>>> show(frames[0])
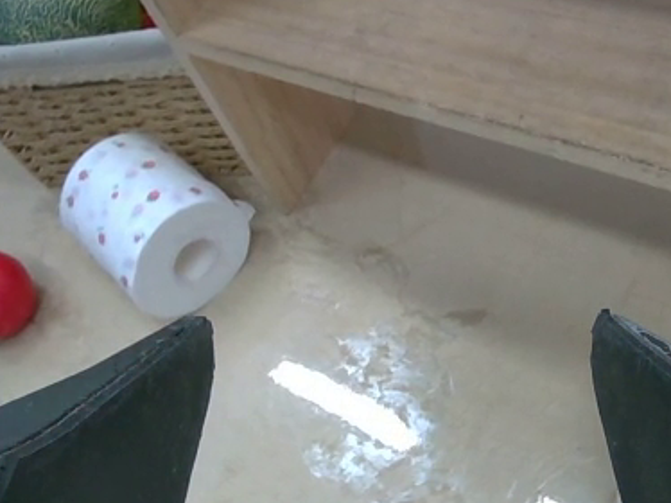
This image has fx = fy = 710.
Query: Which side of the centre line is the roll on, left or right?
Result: left
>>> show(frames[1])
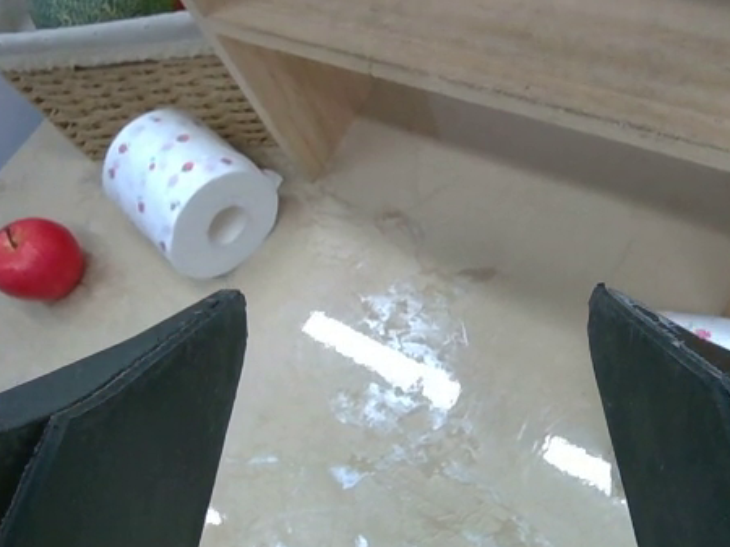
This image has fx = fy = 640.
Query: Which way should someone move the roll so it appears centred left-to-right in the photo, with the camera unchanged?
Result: right
